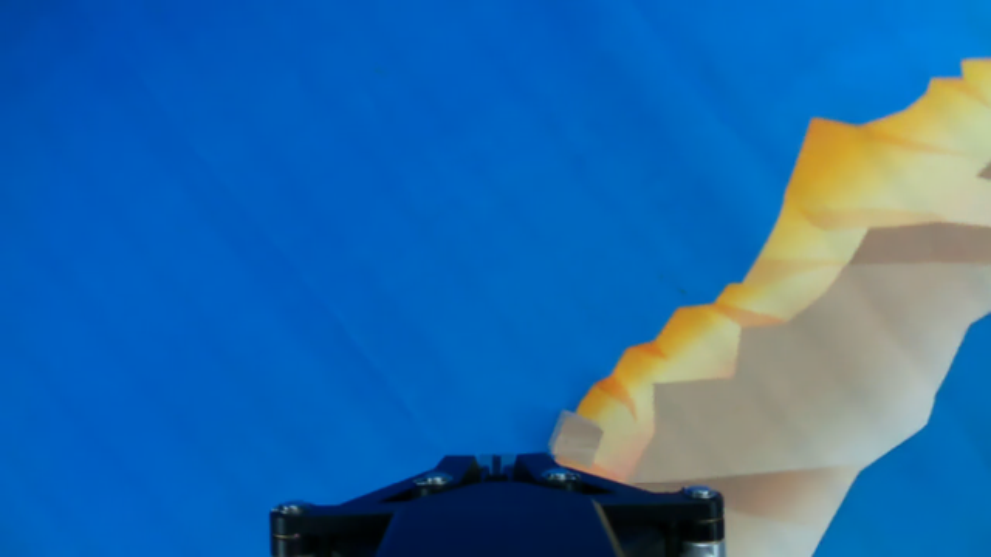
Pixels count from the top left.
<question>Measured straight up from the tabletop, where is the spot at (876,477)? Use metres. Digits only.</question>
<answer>0.000</answer>
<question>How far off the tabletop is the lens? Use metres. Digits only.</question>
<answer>0.352</answer>
